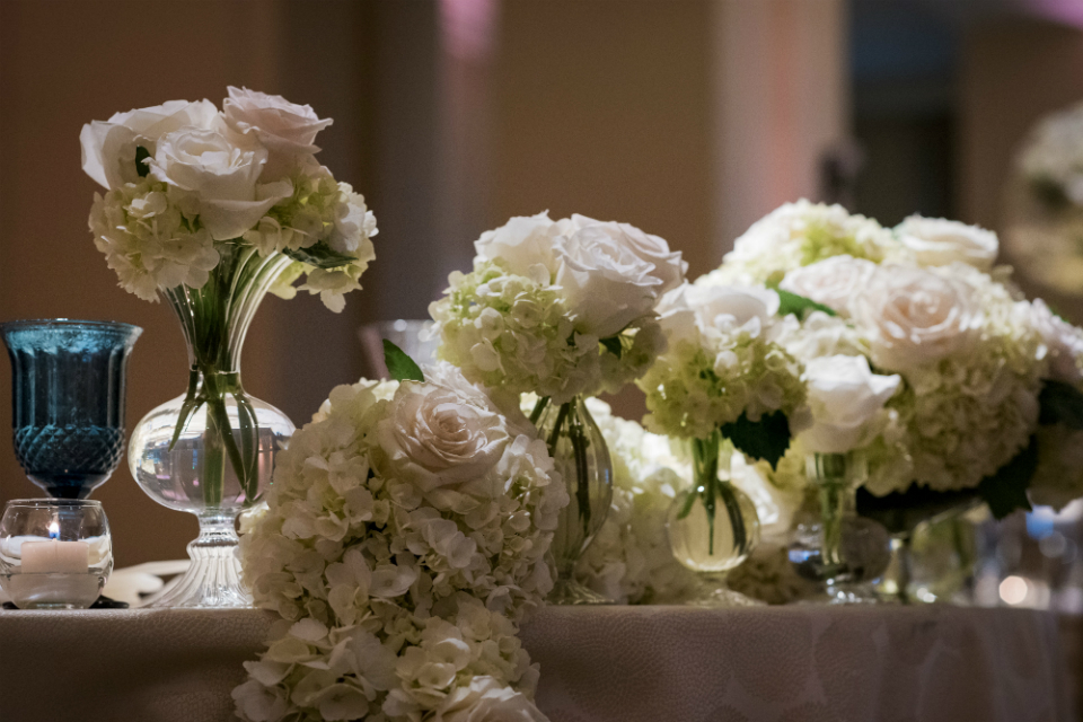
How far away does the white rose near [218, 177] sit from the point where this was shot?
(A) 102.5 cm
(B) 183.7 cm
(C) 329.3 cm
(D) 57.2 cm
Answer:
A
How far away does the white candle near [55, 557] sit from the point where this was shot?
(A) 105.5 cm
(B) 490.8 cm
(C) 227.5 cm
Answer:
A
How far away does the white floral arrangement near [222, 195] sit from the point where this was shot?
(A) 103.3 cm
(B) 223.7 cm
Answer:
A
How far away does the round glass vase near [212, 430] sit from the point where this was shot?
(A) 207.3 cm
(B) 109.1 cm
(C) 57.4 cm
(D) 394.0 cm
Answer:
B
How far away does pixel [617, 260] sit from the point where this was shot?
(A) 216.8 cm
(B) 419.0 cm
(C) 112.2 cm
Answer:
C
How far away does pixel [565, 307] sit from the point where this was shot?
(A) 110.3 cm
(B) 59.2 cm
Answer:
A
